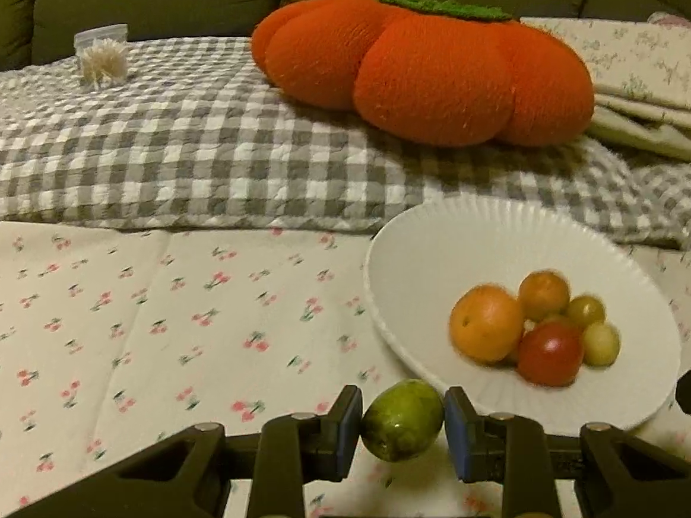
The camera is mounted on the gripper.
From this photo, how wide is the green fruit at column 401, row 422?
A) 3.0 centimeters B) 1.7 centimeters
A
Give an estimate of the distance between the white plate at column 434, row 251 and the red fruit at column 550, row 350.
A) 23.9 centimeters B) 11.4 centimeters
B
